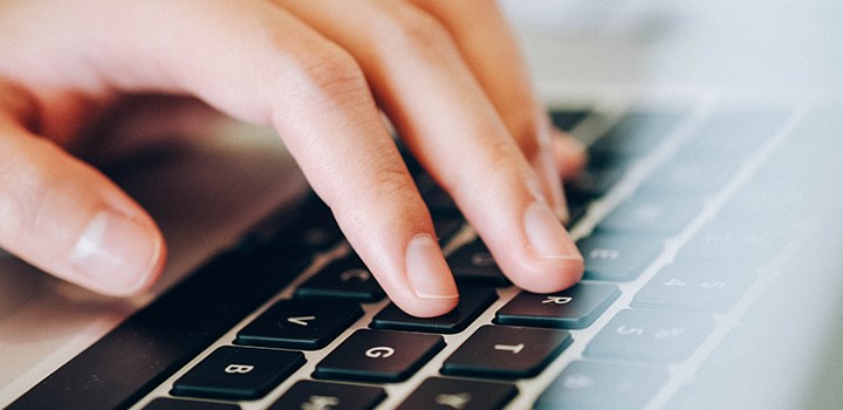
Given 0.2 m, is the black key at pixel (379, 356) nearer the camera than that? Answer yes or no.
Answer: No.
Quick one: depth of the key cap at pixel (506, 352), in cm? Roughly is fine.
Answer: 26 cm.
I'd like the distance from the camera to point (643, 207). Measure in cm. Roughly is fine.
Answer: 32 cm or so.
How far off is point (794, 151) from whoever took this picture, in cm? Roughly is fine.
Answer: Depth: 33 cm.
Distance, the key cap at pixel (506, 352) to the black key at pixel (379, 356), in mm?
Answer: Approximately 21 mm.
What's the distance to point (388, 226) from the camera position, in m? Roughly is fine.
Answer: The depth is 0.29 m.
